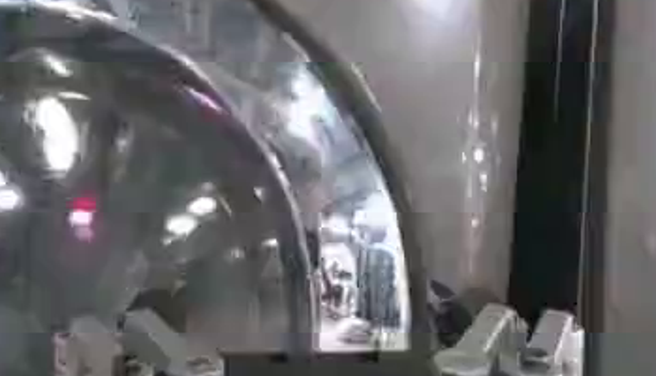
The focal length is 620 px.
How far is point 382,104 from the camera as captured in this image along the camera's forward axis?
1.537ft

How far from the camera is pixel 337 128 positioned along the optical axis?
1.516ft

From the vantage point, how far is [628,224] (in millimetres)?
461

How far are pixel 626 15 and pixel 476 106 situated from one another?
0.137 m

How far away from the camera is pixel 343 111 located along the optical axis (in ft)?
1.520

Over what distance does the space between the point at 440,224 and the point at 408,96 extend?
97mm

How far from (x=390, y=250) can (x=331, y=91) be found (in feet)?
0.408

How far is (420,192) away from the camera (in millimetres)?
461

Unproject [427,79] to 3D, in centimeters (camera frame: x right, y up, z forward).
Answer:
(7.4, 8.2, 47.2)

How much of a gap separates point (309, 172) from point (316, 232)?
44 mm

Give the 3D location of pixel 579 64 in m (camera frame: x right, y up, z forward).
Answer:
(0.206, 0.102, 0.520)

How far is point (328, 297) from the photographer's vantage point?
17.60 inches

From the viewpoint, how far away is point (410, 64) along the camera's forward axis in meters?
0.473

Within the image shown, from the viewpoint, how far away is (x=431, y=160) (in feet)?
1.522

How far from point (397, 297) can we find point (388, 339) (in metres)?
0.029

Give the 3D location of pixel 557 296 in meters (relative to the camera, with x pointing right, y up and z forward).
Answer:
(0.177, -0.083, 0.502)

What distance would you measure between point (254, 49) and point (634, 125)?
28.5 cm

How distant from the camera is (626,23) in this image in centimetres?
48.1
